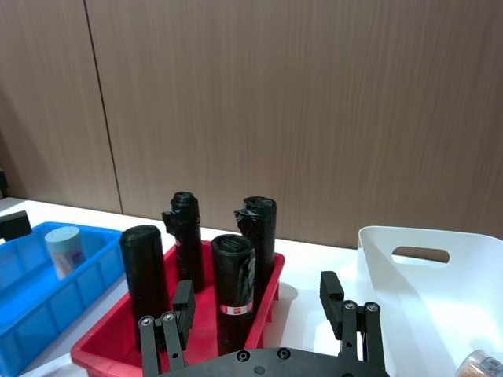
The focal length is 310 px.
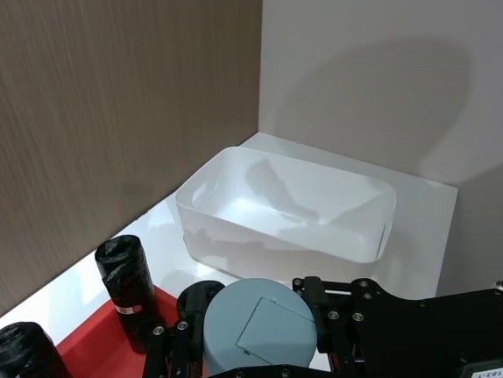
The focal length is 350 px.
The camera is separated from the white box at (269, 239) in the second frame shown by 44 cm.
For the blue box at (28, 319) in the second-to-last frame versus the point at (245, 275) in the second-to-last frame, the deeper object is the blue box at (28, 319) in the second-to-last frame.
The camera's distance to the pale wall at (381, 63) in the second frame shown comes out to 70 cm.
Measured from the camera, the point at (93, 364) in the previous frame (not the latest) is 29 cm away.
